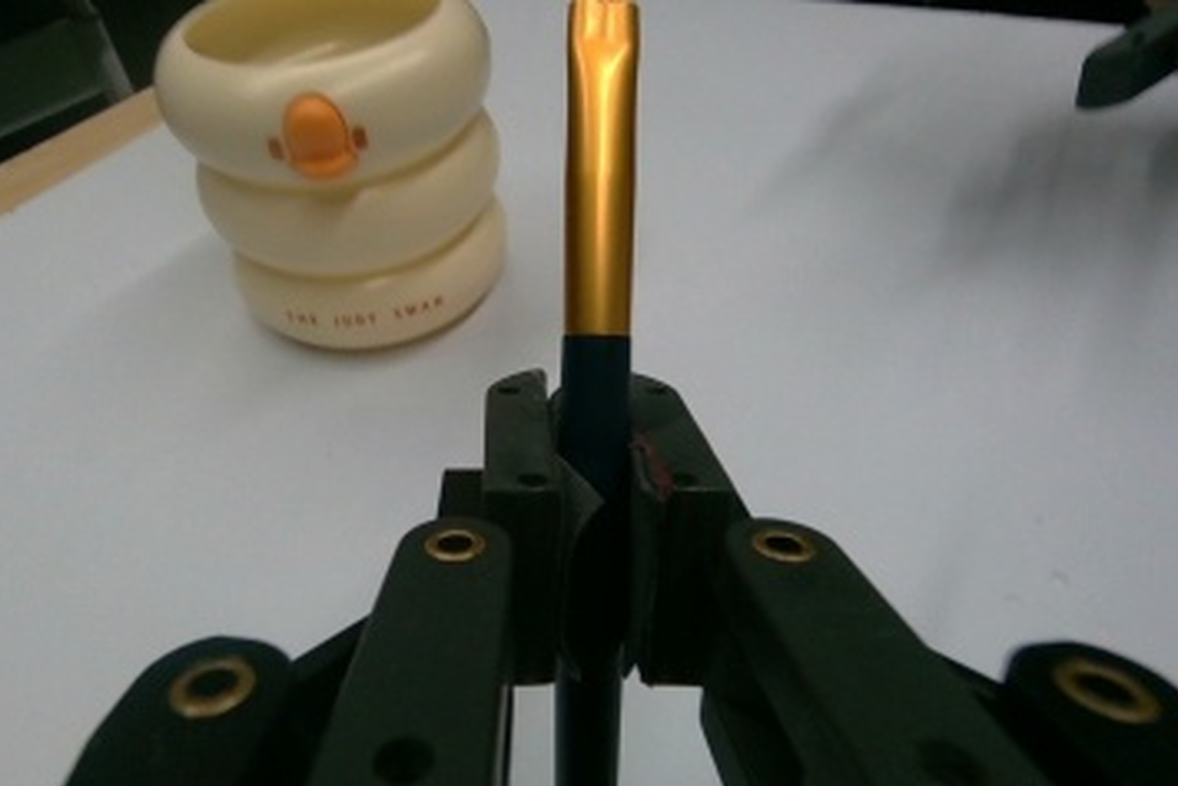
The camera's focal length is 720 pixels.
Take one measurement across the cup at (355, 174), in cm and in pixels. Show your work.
Real size ≈ 9.2 cm
Opposite edges: (197, 174), (492, 174)
Size in the image = 492 - 197 = 295 px
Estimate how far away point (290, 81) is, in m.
0.189
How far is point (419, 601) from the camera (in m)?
0.062
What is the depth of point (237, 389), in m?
0.250
